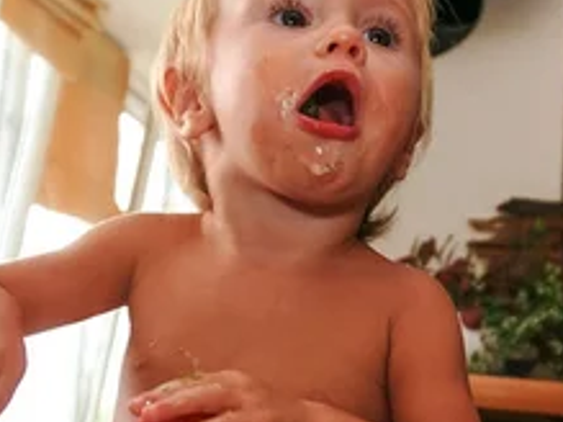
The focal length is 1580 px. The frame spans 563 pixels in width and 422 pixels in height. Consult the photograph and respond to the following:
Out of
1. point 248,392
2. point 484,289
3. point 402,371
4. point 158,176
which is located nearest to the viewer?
point 248,392

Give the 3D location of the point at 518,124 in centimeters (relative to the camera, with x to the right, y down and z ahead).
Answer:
(37, -13, 247)

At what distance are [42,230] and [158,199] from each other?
0.26 meters

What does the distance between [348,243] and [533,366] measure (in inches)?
43.4

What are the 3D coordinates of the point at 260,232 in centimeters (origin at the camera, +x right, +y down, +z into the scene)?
(-1, 1, 103)

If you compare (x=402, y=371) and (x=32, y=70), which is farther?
(x=32, y=70)

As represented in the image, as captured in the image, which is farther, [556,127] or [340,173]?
[556,127]

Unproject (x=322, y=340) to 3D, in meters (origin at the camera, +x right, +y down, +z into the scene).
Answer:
(0.03, 0.08, 0.96)

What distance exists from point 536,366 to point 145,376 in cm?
120

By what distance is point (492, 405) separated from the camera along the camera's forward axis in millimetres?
1783

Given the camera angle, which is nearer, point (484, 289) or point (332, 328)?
point (332, 328)

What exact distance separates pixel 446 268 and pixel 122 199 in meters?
0.70

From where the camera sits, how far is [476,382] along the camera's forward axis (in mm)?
1788

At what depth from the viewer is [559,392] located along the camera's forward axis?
5.89 feet

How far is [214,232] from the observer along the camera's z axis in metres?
1.05

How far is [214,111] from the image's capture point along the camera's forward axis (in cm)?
107

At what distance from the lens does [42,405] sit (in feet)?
8.82

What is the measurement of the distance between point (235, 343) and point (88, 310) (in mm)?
102

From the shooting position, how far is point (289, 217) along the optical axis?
1031 mm

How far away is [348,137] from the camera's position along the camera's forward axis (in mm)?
974

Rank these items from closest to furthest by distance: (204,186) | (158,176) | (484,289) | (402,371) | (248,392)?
(248,392)
(402,371)
(204,186)
(484,289)
(158,176)

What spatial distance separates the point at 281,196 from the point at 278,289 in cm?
6

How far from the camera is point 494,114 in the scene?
97.4 inches
